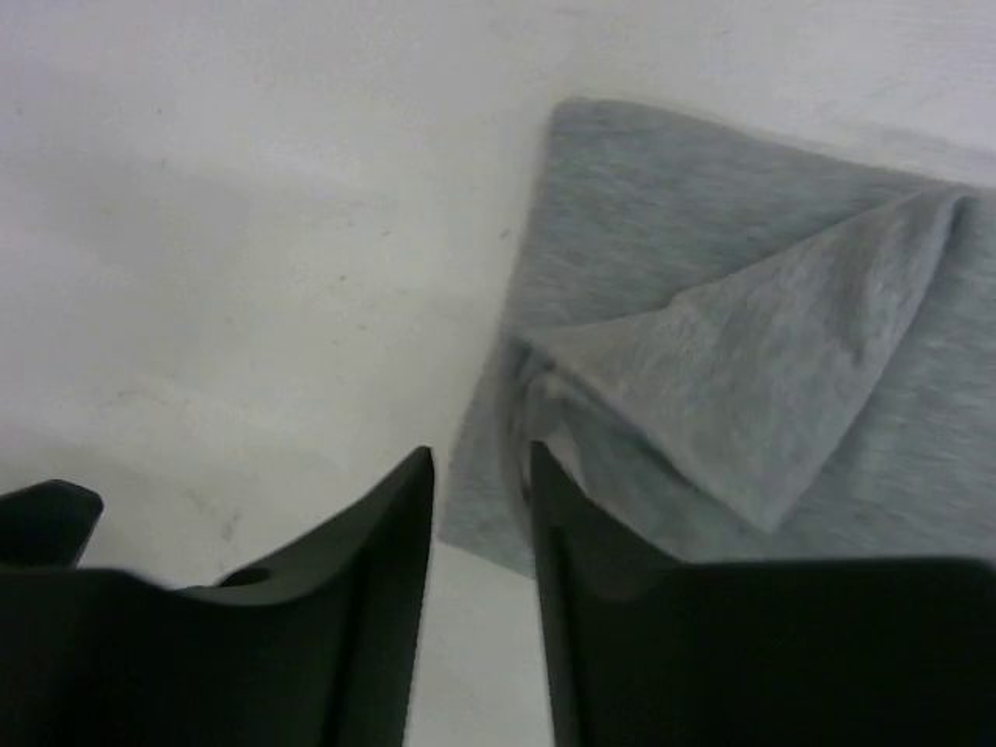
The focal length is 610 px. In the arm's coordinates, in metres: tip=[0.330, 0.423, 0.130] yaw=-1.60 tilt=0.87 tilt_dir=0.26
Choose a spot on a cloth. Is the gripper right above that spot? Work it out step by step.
Cloth: pixel (744, 343)
Spot straight below the gripper: (563, 419)
Offset right in the image ≈ 0.063 m
Offset up in the image ≈ 0.027 m
Image right, in the arm's axes = (cos(yaw), sin(yaw)) = (cos(-1.60), sin(-1.60)) = (-0.029, -1.000)
Image up, in the arm's axes = (-sin(yaw), cos(yaw)) = (1.000, -0.029)
Move = offset right · image right + offset up · image up = 0.063 · (-0.029, -1.000) + 0.027 · (1.000, -0.029) = (0.025, -0.064) m
Goal = tip + move = (0.330, 0.423) + (0.025, -0.064) = (0.355, 0.359) m
Distance to move = √(0.025² + (-0.064)²) = 0.069 m
Lined up (within 0.02 m)? 0.069 ≥ 0.02, so no
